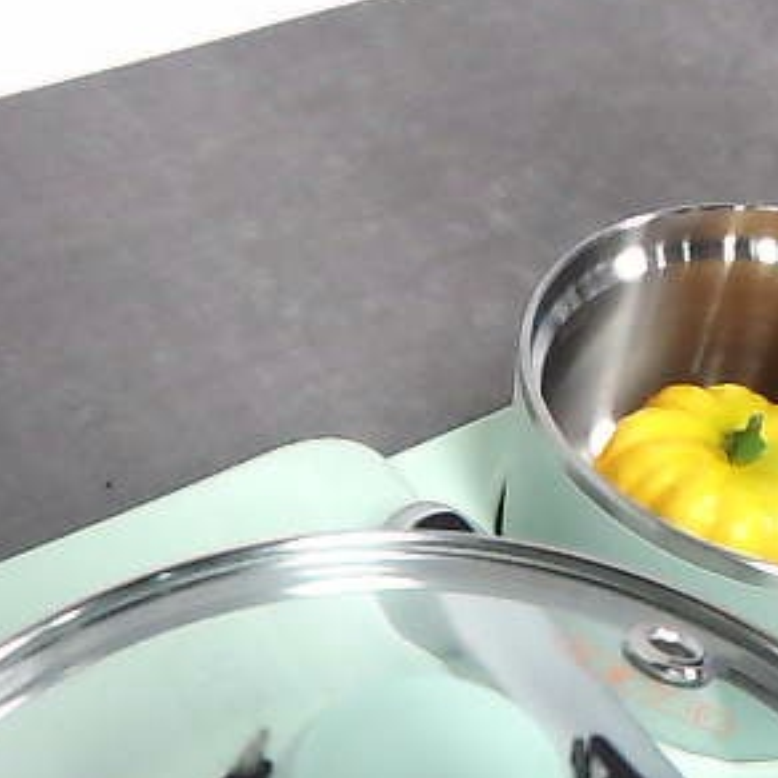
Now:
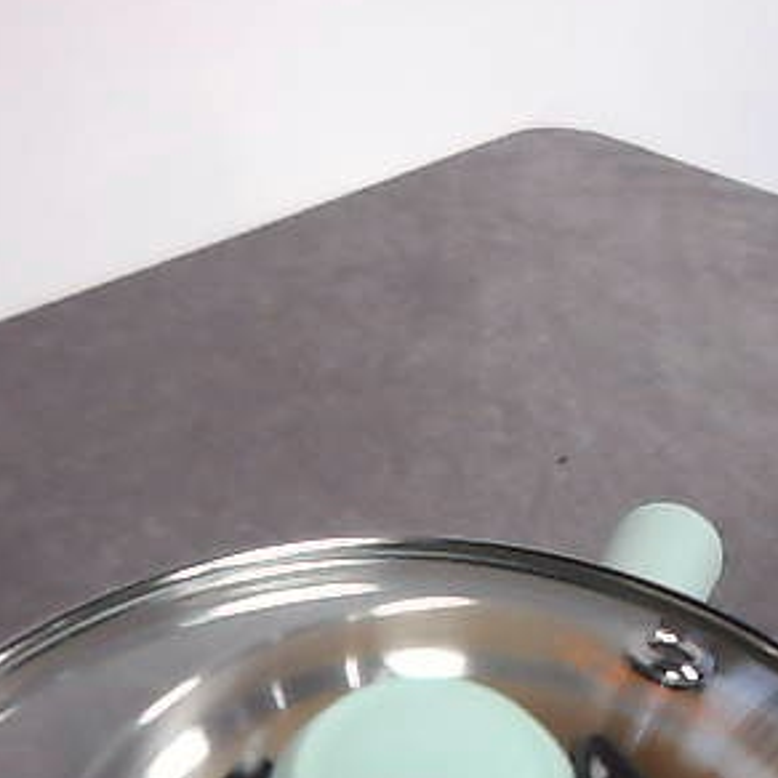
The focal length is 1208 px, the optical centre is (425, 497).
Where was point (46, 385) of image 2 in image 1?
[450, 46]
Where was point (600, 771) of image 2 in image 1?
on the gripper
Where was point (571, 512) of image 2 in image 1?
out of view
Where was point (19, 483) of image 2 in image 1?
[429, 122]
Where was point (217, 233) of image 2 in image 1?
out of view
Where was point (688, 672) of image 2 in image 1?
moved
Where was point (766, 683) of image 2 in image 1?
moved
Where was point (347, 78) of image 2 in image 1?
out of view
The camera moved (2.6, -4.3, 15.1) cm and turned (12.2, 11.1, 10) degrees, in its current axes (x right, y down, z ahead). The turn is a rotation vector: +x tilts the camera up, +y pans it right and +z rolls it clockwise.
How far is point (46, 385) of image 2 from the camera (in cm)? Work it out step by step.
Same point in image 1: (450, 46)
Lens distortion: small
With the camera's turn undone = (450, 46) rotated by (-12.2, -11.1, -10) degrees = (164, 337)
Shift in x = 164 − 46 = 118 px
Pixels from centre = 164 − 425 = -261 px
Depth = (focal length × move right − pixels from centre × move ahead) / shift = (1208 × 2.6 − (-261) × 15.1) / 118 = (3140.8 − (-3941.1)) / 118 = 7081.9 / 118 = 60.0 cm
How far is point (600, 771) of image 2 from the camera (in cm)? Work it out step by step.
Same point in image 1: it moves with the camera, so can't triangulate
Depth ≈ 11.0 cm
